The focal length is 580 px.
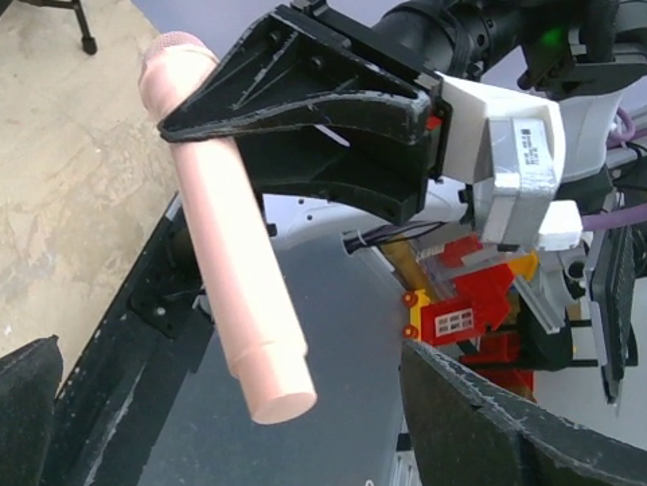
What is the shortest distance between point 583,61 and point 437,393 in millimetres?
260

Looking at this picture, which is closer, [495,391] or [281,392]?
[495,391]

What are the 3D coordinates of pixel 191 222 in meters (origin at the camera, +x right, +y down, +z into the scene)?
(-0.059, -0.009, 0.252)

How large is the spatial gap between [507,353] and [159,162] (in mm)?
1600

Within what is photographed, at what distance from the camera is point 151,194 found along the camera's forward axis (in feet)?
2.205

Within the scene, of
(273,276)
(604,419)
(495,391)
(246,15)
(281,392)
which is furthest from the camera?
(604,419)

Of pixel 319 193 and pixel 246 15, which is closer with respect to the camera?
pixel 319 193

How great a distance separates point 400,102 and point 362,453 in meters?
0.683

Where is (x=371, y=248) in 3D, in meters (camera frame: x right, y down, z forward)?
(0.081, 0.010, 1.025)

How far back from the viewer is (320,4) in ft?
0.938

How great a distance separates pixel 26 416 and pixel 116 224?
0.535 metres

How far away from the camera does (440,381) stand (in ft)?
0.383

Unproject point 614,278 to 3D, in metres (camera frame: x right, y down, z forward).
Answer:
(0.338, 0.042, 0.716)

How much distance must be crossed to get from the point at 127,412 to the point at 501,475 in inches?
20.80

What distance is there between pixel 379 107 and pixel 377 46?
0.036m

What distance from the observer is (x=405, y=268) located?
1.055 m

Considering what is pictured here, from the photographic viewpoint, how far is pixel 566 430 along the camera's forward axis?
91 millimetres

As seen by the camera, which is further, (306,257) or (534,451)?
(306,257)

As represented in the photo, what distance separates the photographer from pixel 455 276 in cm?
112.0

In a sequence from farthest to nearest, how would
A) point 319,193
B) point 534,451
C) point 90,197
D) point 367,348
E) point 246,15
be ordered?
point 367,348 → point 246,15 → point 90,197 → point 319,193 → point 534,451

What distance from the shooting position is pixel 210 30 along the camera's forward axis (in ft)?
2.602

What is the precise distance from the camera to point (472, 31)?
0.993 ft

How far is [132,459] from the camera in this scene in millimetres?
539
